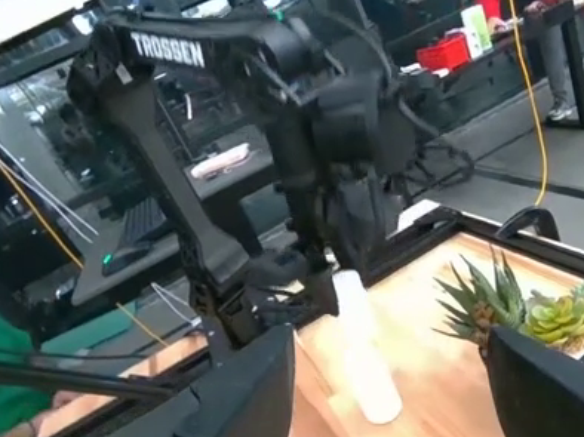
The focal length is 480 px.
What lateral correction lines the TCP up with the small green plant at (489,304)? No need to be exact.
4 in to the right.
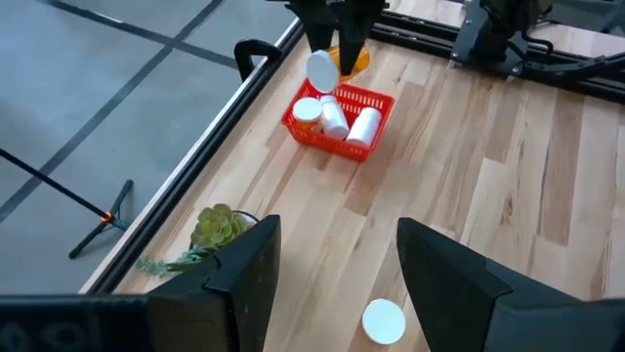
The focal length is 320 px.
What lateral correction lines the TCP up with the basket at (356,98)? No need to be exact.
2 in to the right.
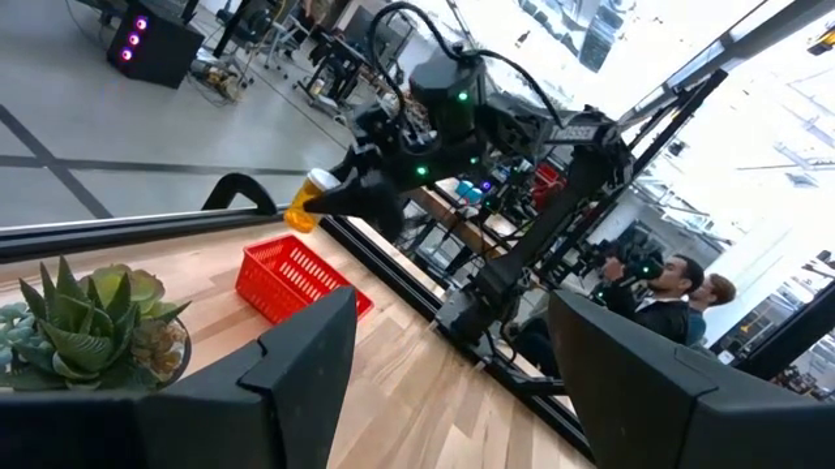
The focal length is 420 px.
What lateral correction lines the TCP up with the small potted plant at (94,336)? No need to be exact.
8 in to the left.
